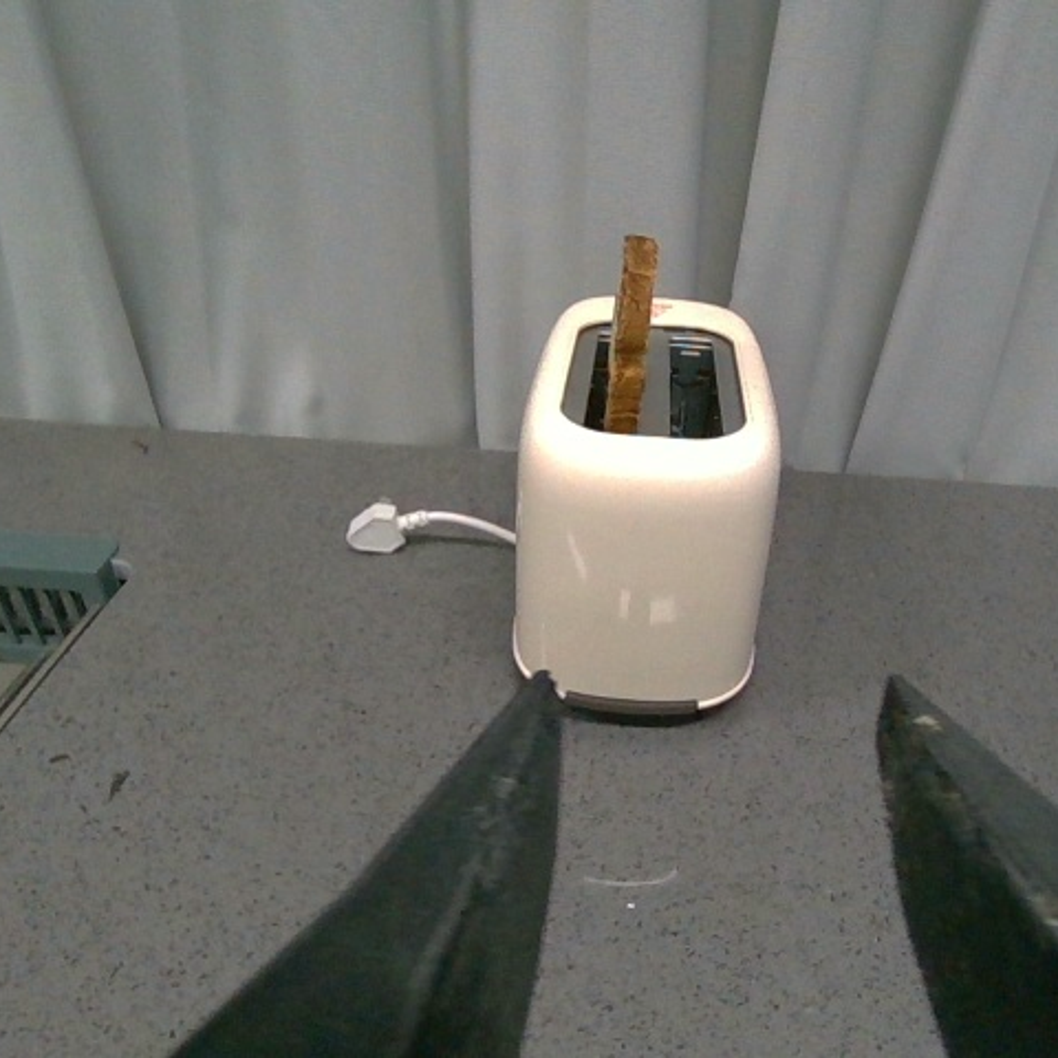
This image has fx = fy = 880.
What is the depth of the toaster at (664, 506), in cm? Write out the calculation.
Real size ≈ 12.1 cm
Endpoints: (519, 501), (772, 511)
Size in the image = √((772 - 519)² + (511 - 501)²) = 253 px
Depth = focal length × real size / size in the image = 880 × 12.1 / 253 = 42.1 cm
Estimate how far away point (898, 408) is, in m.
0.688
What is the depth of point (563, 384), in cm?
45.1
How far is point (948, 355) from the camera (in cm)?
66.1
